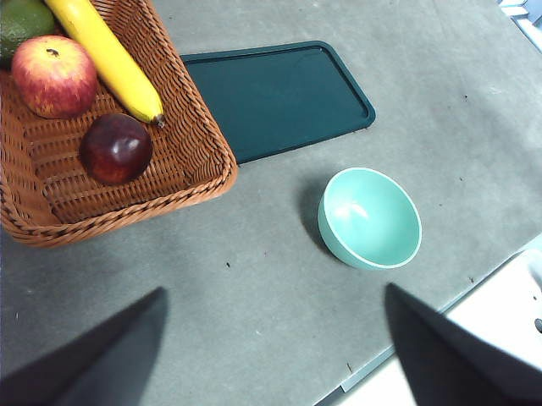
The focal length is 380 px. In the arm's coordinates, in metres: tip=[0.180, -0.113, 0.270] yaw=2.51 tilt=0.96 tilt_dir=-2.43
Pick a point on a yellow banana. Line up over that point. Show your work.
Yellow banana: at (78, 16)
Going straight down, the gripper lands at: (189, 392)
Offset right in the image ~ -0.157 m
Offset up in the image ~ 0.323 m
Image right, in the arm's axes = (cos(yaw), sin(yaw)) = (cos(2.51), sin(2.51)) = (-0.807, 0.590)
Image up, in the arm's axes = (-sin(yaw), cos(yaw)) = (-0.590, -0.807)
Move = offset right * image right + offset up * image up = -0.157 * (-0.807, 0.590) + 0.323 * (-0.590, -0.807) = (-0.064, -0.353) m
Goal = tip + move = (0.180, -0.113) + (-0.064, -0.353) = (0.116, -0.466) m
Length of the move = sqrt((-0.064)**2 + (-0.353)**2) = 0.359 m
Already lined up (within 0.02 m)? 0.359 >= 0.02, so no
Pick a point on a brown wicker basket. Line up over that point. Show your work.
Brown wicker basket: at (55, 206)
Going straight down, the gripper lands at: (189, 392)
Offset right in the image ~ -0.139 m
Offset up in the image ~ 0.144 m
Image right, in the arm's axes = (cos(yaw), sin(yaw)) = (cos(2.51), sin(2.51)) = (-0.807, 0.590)
Image up, in the arm's axes = (-sin(yaw), cos(yaw)) = (-0.590, -0.807)
Move = offset right * image right + offset up * image up = -0.139 * (-0.807, 0.590) + 0.144 * (-0.590, -0.807) = (0.027, -0.198) m
Goal = tip + move = (0.180, -0.113) + (0.027, -0.198) = (0.207, -0.311) m
Length of the move = sqrt(0.027**2 + (-0.198)**2) = 0.200 m
Already lined up (within 0.02 m)? 0.200 >= 0.02, so no
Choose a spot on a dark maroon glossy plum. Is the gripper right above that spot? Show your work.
Dark maroon glossy plum: at (115, 151)
Going straight down, the gripper lands at: (189, 392)
Offset right in the image ~ -0.092 m
Offset up in the image ~ 0.175 m
Image right, in the arm's axes = (cos(yaw), sin(yaw)) = (cos(2.51), sin(2.51)) = (-0.807, 0.590)
Image up, in the arm's axes = (-sin(yaw), cos(yaw)) = (-0.590, -0.807)
Move = offset right * image right + offset up * image up = -0.092 * (-0.807, 0.590) + 0.175 * (-0.590, -0.807) = (-0.029, -0.196) m
Goal = tip + move = (0.180, -0.113) + (-0.029, -0.196) = (0.151, -0.309) m
Length of the move = sqrt((-0.029)**2 + (-0.196)**2) = 0.198 m
Lined up (within 0.02 m)? 0.198 >= 0.02, so no
